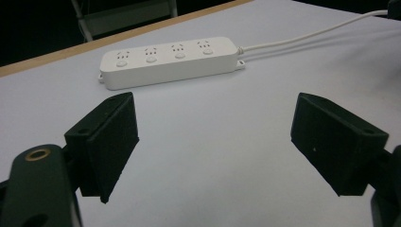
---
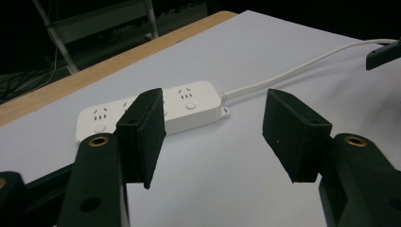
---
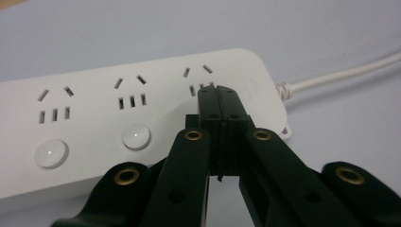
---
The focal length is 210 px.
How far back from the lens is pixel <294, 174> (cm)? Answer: 5.9 cm.
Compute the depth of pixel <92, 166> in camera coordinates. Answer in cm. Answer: 10.1 cm.
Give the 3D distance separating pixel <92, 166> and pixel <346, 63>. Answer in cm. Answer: 22.0 cm.
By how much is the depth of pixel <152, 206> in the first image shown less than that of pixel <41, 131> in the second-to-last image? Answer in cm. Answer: 15.0 cm.
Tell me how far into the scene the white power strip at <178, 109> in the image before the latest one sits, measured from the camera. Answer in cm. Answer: 29.2 cm.
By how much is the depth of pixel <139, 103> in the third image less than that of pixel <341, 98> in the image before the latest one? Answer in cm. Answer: 21.5 cm.
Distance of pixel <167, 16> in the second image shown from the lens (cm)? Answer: 249.6 cm.
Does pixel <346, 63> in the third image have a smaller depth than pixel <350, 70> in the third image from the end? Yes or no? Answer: Yes.
